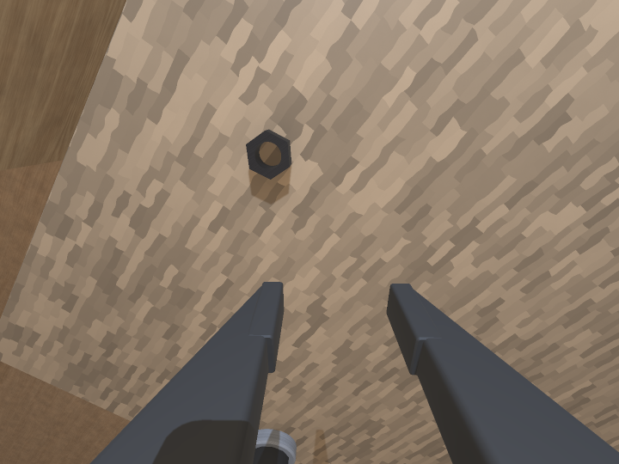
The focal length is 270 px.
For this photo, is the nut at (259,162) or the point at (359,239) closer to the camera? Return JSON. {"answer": "nut at (259,162)"}
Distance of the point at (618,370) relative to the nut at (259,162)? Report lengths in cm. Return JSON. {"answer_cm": 54.1}
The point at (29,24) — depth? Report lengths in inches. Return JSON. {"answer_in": 19.8}
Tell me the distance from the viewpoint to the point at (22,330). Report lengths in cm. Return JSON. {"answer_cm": 37.4}
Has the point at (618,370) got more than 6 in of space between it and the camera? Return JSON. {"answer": true}
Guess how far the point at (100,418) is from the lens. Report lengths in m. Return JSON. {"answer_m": 1.985}
